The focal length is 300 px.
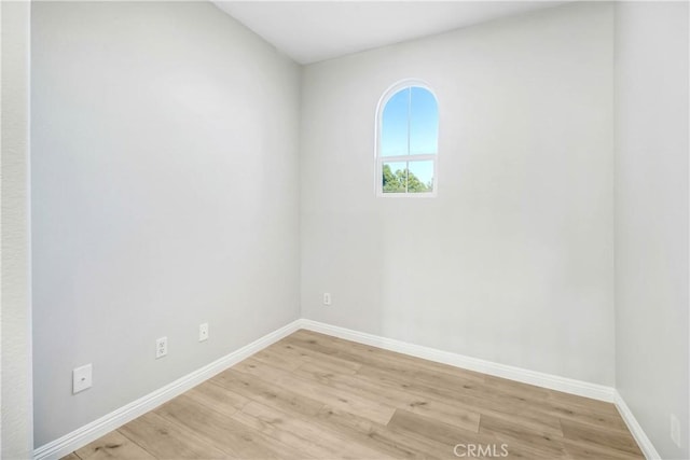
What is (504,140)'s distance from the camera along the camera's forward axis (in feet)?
7.56

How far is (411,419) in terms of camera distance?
1.84 metres

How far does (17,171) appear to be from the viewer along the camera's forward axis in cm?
105

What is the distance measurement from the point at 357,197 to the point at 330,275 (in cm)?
84

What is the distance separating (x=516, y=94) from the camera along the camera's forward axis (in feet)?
7.41

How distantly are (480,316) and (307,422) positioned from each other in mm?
1514

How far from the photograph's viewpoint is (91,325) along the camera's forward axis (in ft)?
5.32

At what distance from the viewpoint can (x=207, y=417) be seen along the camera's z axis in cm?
183

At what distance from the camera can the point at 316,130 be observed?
311cm

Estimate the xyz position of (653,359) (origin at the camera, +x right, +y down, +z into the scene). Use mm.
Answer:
(1510, 633, 1481)

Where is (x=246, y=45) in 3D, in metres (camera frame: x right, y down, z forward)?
(-0.82, -1.53, 2.51)

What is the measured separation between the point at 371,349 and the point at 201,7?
119 inches

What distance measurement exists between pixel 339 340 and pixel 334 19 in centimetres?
280

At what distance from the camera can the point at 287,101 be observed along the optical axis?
3.01 m

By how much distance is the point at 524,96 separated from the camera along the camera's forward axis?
87.9 inches

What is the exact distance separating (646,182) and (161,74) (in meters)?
2.83

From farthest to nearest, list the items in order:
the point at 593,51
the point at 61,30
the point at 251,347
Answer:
1. the point at 251,347
2. the point at 593,51
3. the point at 61,30

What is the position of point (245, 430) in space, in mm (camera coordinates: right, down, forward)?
(-567, 1141, 1724)

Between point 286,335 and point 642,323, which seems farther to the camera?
point 286,335

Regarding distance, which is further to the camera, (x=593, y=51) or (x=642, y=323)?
(x=593, y=51)

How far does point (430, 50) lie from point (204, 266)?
2531mm

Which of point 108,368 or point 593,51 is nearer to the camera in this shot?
point 108,368

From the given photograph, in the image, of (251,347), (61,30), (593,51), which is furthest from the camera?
(251,347)
